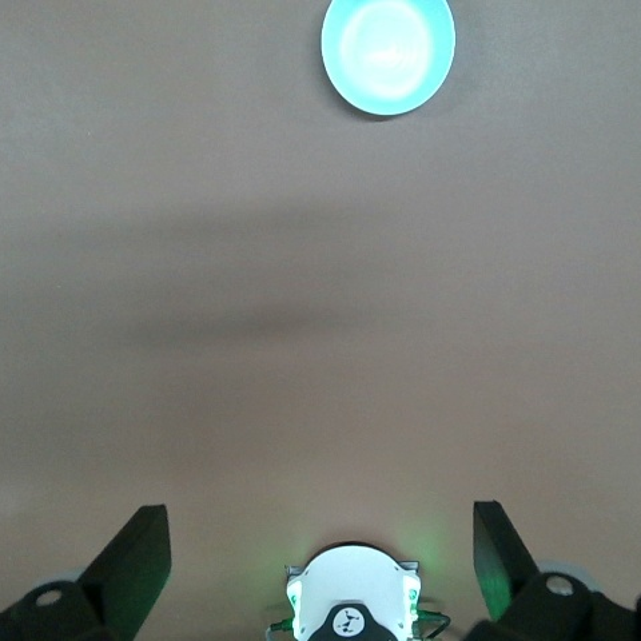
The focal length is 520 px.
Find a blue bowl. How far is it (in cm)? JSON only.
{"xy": [386, 47], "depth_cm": 49.1}
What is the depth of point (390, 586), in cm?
67.8
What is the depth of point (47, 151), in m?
0.533
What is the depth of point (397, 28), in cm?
48.5
